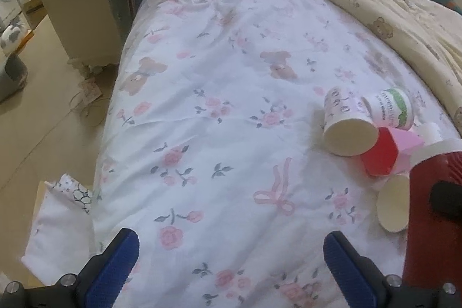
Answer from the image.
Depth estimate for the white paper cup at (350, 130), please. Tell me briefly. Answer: The white paper cup at (350, 130) sits 23.2 centimetres from the camera.
